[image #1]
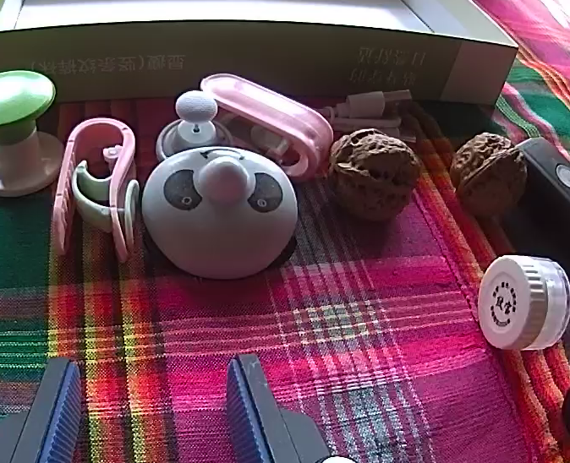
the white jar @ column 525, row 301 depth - 134 millimetres.
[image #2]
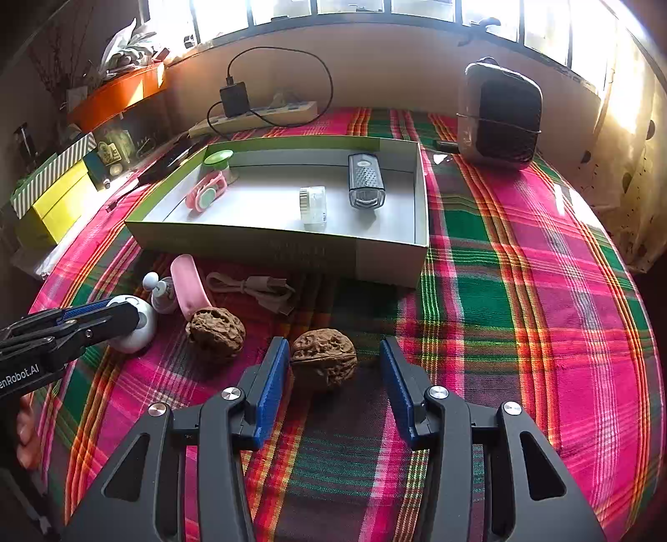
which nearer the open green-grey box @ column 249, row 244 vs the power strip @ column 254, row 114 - The open green-grey box.
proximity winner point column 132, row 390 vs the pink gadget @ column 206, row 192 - Point column 132, row 390.
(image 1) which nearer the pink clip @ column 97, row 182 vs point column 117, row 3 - The pink clip @ column 97, row 182.
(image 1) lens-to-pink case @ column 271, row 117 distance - 166 millimetres.
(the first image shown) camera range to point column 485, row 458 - 125 millimetres.
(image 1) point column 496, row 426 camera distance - 132 millimetres.
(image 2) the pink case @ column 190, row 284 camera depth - 134 millimetres.
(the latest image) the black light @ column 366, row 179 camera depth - 185 millimetres.
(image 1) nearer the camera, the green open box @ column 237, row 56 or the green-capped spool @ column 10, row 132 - The green-capped spool.
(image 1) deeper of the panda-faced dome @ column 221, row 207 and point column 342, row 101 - Point column 342, row 101.
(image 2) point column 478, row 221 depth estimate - 186 millimetres.
